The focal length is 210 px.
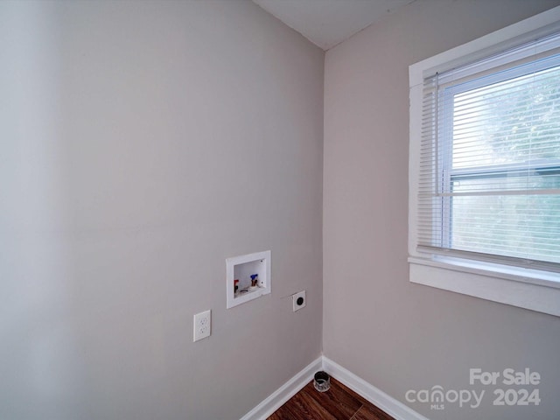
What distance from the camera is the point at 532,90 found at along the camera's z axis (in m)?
0.91

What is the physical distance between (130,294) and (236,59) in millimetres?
1216

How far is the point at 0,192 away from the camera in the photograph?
2.05 ft

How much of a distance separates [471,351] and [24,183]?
1936 millimetres

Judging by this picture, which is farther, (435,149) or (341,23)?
(341,23)

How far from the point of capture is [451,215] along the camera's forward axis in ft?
3.71

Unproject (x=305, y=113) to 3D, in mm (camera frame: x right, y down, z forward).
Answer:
(181, -677, 1500)

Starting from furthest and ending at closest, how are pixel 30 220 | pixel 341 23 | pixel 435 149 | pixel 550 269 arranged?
pixel 341 23, pixel 435 149, pixel 550 269, pixel 30 220

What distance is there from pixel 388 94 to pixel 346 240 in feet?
3.12

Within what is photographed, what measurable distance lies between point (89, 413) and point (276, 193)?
121 centimetres

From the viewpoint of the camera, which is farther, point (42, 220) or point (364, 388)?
point (364, 388)

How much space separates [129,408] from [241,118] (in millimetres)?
1374

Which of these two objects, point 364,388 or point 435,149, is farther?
point 364,388

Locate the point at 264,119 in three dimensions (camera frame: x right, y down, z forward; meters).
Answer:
(-0.09, -0.53, 1.26)

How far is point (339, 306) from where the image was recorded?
158 centimetres

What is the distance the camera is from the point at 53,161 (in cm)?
70

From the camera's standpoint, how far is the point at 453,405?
1.11 m

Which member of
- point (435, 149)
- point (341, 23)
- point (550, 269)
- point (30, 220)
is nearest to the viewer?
point (30, 220)

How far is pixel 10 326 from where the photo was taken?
2.12ft

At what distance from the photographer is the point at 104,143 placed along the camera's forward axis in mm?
779

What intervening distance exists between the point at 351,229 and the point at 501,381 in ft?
3.20

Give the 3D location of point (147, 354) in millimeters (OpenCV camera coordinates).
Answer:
(-552, 602, 891)

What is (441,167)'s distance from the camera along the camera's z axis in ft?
3.71
